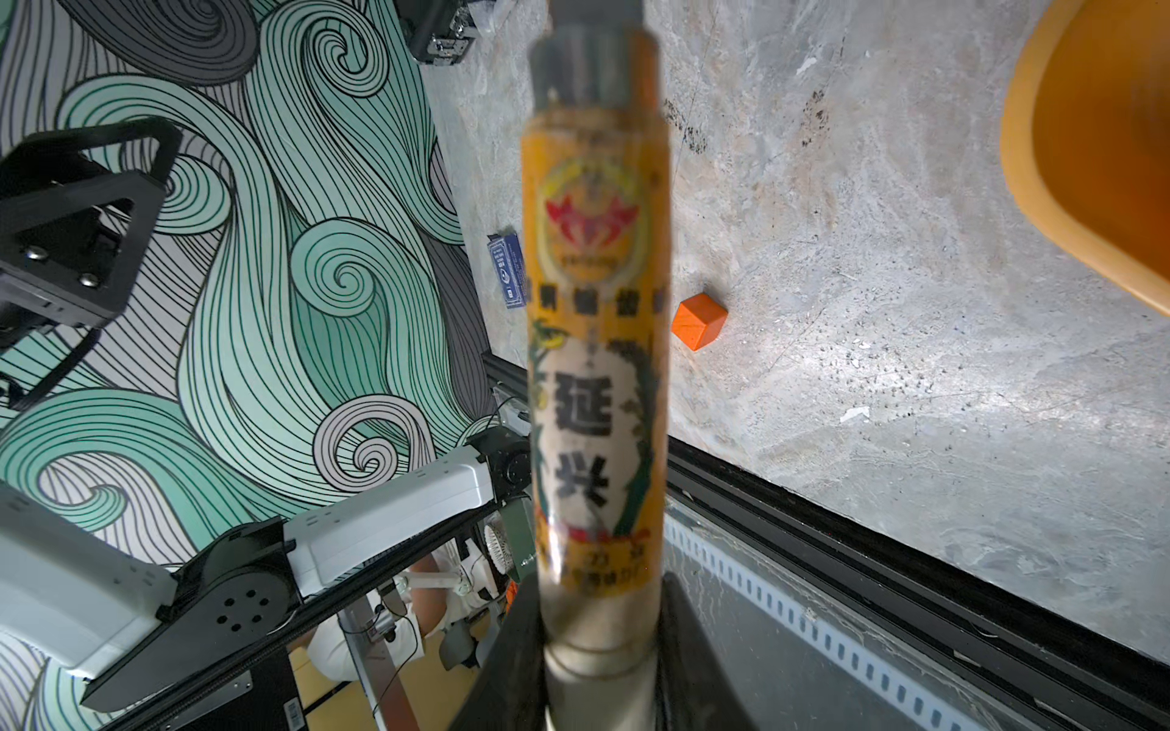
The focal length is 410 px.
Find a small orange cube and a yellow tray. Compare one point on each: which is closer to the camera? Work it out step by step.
Small orange cube: pixel (701, 318), depth ≈ 32.4 cm
Yellow tray: pixel (1066, 69), depth ≈ 13.0 cm
Depths: 13.0 < 32.4
Closer: yellow tray
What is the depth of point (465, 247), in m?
0.71
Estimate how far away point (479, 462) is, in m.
0.49
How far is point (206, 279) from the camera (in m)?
0.57
